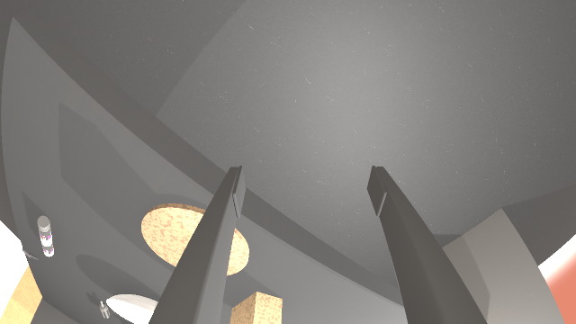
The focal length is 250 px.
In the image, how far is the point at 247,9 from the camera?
817 mm

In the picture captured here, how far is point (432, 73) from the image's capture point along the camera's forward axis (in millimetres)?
924

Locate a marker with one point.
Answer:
(45, 235)

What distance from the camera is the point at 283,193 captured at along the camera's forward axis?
1.333 meters

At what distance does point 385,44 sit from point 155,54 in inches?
38.31

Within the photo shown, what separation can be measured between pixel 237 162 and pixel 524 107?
1.675 metres

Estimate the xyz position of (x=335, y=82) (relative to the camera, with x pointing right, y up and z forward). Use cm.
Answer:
(19.5, 32.9, 98.0)

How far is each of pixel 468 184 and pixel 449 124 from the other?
0.514 meters

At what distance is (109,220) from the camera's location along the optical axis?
0.170 meters

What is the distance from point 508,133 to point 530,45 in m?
0.540

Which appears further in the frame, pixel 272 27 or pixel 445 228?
pixel 445 228

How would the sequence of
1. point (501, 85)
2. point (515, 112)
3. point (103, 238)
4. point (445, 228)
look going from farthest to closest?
1. point (445, 228)
2. point (515, 112)
3. point (501, 85)
4. point (103, 238)

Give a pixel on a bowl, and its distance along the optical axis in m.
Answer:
(132, 310), 0.282 m

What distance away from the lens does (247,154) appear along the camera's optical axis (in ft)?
3.917

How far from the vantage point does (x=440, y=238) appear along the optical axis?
61.95 inches

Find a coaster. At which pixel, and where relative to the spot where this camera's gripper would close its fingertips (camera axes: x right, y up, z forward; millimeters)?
[176, 230], offset (-91, -41, 28)

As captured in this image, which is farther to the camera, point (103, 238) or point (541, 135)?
point (541, 135)

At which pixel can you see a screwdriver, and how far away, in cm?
(104, 310), 31.4 cm

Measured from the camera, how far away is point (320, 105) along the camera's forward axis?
3.421 ft

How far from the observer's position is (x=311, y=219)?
1.442 m

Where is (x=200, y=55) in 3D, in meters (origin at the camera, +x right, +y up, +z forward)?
(-0.363, 0.441, 0.921)
